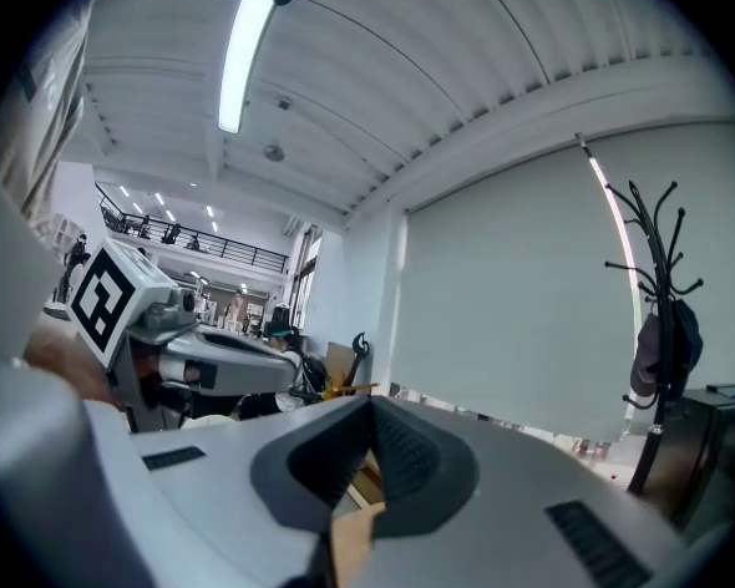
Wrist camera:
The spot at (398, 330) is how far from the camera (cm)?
183.0 centimetres

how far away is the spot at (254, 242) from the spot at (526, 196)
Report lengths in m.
5.738 metres

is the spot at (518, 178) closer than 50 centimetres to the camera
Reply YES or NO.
NO

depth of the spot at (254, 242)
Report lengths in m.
4.767 metres

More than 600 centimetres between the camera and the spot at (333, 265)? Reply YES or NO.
NO

